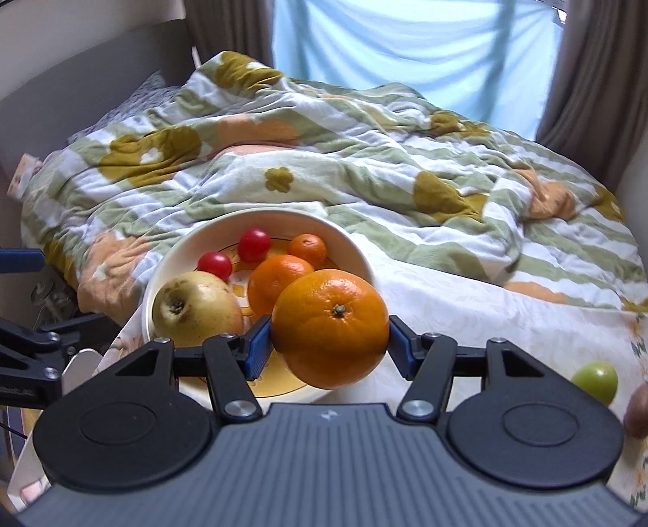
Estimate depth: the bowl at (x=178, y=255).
254 millimeters.

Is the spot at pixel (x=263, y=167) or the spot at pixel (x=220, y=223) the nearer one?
The spot at pixel (x=220, y=223).

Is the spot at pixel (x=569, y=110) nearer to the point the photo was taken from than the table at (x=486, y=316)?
No.

